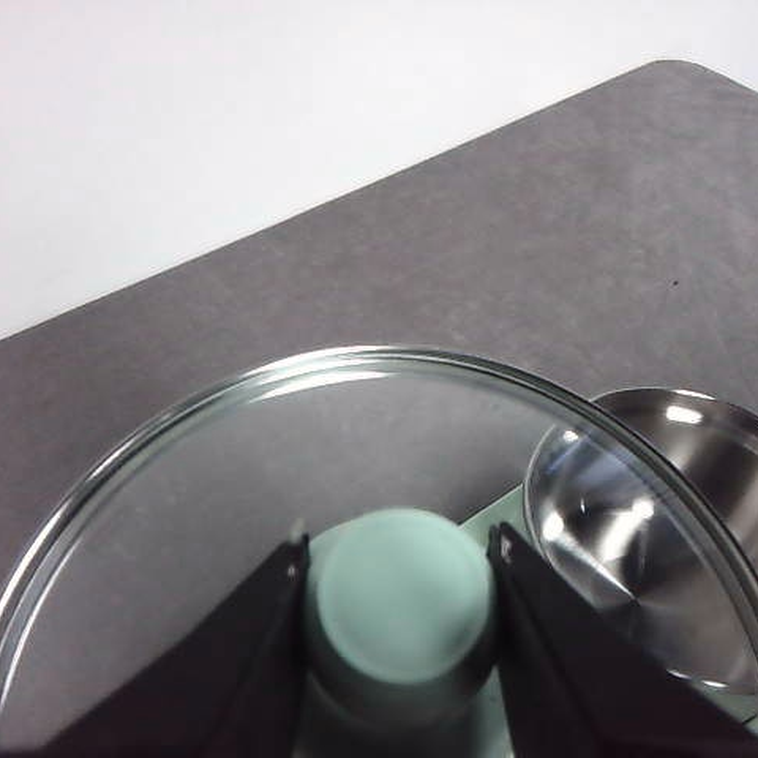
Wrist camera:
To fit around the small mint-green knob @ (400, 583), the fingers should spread 0.027 m.
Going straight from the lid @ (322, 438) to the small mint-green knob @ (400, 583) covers 0.070 m.
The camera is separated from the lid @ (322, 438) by 0.171 m.
